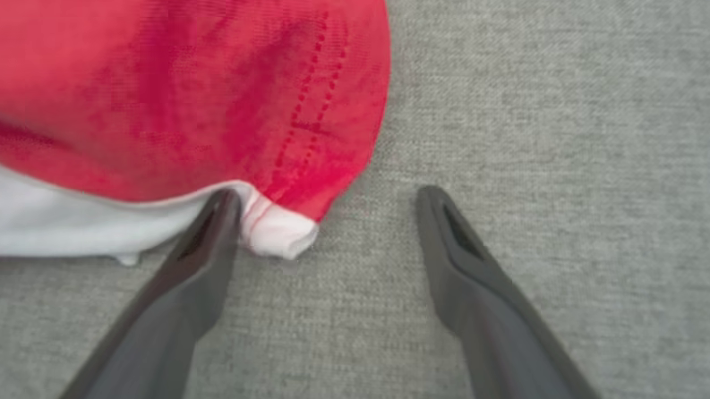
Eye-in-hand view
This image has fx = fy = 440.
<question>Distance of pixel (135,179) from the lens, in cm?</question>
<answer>I'd say 8.6 centimetres.</answer>
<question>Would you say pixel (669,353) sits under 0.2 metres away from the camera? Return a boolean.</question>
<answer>True</answer>
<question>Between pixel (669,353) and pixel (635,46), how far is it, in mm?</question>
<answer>Around 71 millimetres, point to point.</answer>
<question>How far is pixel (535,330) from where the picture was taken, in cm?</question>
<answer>Somewhere near 7.2 centimetres.</answer>
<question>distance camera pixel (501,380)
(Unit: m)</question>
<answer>Roughly 0.069 metres from the viewpoint.</answer>
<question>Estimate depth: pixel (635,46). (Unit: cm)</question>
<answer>About 11.2 centimetres.</answer>
